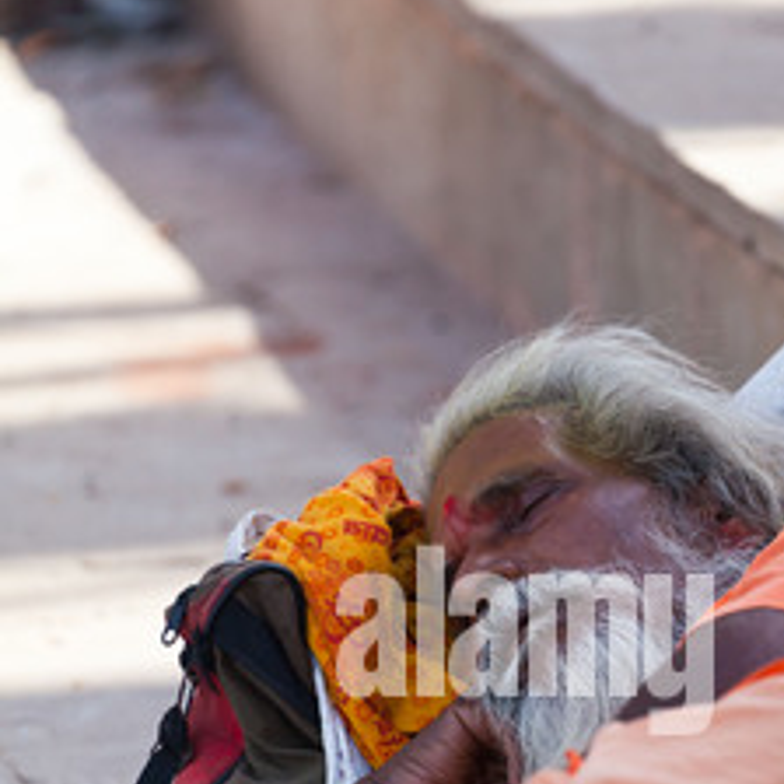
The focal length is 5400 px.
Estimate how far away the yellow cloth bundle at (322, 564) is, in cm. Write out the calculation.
Endpoints: (313, 498), (434, 716)
Actual span ≈ 31.3 cm
Span in pixels = √((434 - 313)² + (716 - 498)²) = 249 px
Depth = focal length · actual span / span in pixels = 5400 · 31.3 / 249 = 678.8 cm
